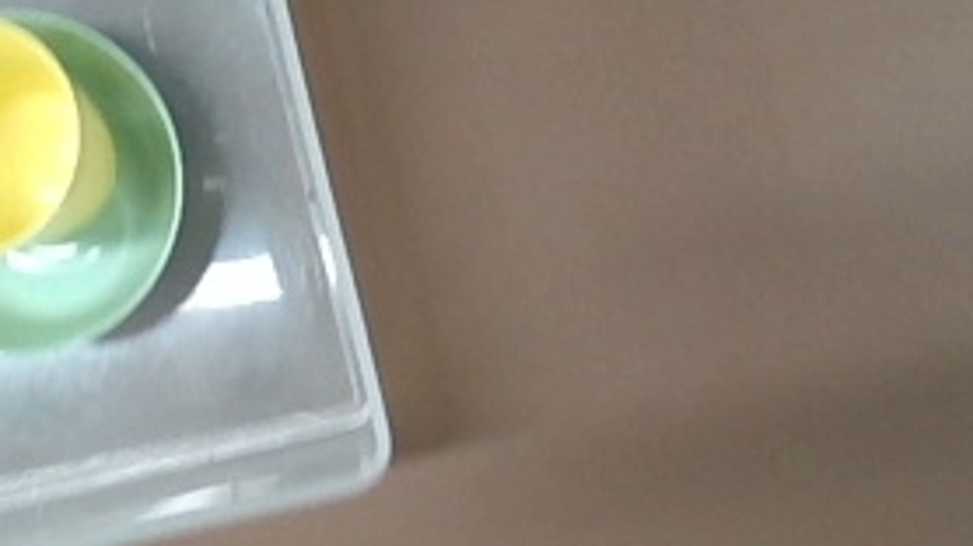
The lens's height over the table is 51 cm.
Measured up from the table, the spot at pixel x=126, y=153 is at 5 cm.
